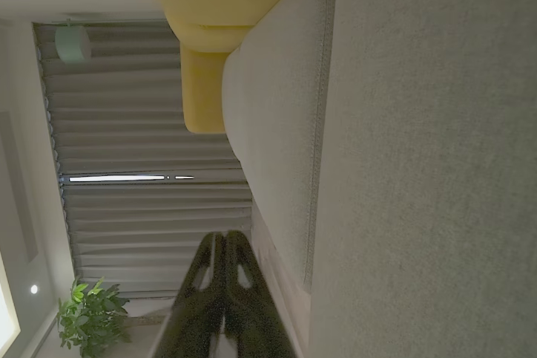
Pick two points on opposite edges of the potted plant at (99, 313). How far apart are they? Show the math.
Physical size ≈ 65.8 cm
Edge pixels: (61, 343), (120, 297)
Size in pixels = √((120 − 61)² + (343 − 297)²) = 75 px
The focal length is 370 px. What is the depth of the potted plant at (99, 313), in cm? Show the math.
Depth = focal length × physical size / size in pixels = 370 × 65.8 / 75 = 324.6 cm
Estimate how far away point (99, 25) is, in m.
3.315
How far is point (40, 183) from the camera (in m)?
3.732
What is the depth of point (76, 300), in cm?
345.1
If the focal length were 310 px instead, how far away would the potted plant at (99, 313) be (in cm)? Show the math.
Depth = focal length × physical size / size in pixels = 310 × 65.8 / 75 = 272.0 cm
